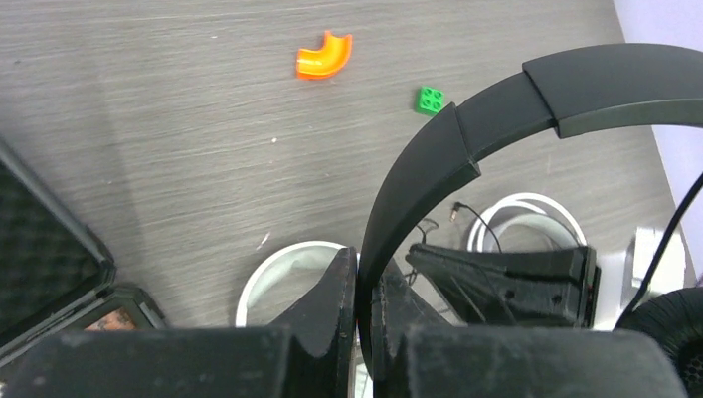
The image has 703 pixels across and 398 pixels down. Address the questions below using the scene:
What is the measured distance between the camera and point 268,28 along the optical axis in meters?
0.56

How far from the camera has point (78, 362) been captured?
3.3 cm

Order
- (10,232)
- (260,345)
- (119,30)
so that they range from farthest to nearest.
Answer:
1. (119,30)
2. (10,232)
3. (260,345)

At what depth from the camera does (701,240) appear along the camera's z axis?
69.4 cm

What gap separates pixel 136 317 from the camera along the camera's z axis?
417 millimetres

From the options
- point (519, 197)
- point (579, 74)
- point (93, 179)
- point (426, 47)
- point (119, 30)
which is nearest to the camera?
point (579, 74)

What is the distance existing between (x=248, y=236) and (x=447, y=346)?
49.3 cm

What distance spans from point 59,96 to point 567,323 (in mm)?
538

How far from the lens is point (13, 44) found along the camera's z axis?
473 mm

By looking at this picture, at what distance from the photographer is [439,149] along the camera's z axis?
0.319ft

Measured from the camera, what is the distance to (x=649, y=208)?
0.69 m

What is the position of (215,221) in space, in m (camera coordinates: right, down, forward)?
(-0.156, 0.026, 0.500)

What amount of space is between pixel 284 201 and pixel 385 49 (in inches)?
10.09

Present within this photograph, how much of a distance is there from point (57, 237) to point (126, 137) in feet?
0.48

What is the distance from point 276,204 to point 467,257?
271 millimetres

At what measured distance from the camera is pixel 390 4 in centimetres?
61.0

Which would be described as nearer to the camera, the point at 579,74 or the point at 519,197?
the point at 579,74

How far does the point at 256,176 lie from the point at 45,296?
23.5 centimetres

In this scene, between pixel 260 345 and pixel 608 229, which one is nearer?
pixel 260 345

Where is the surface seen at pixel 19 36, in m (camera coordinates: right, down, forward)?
(-0.357, -0.175, 0.476)

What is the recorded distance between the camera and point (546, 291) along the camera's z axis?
0.28 meters

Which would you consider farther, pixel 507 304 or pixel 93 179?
pixel 93 179

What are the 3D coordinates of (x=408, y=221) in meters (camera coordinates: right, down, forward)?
(0.013, 0.005, 0.098)
